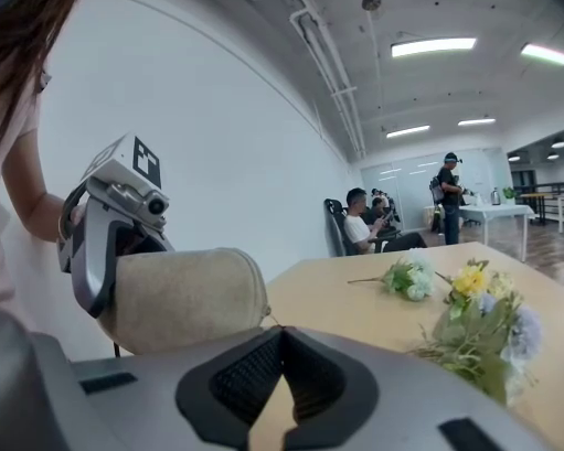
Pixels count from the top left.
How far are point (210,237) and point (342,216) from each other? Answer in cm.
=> 146.2 cm.
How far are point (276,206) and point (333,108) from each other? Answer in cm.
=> 296.7 cm.
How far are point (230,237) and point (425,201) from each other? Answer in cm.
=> 490.0 cm.
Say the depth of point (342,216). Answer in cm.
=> 170.7 cm.
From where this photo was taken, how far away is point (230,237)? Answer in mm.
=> 632 mm.
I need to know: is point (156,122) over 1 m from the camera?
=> Nope.
